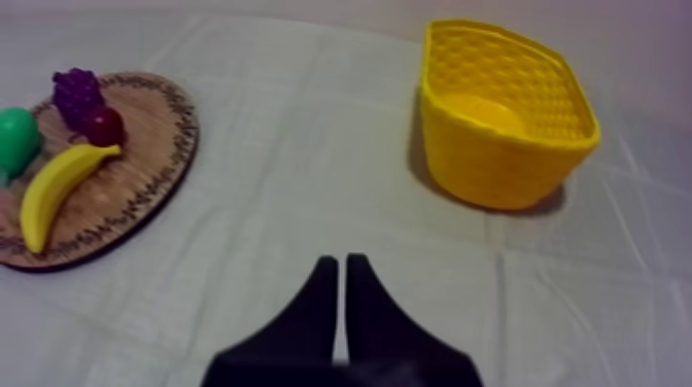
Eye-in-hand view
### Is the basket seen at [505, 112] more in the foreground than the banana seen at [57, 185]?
No

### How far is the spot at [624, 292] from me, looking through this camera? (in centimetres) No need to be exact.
33

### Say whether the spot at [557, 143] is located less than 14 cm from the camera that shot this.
No

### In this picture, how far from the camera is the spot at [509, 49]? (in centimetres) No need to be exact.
45

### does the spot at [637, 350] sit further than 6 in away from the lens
Yes

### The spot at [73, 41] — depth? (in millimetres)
540

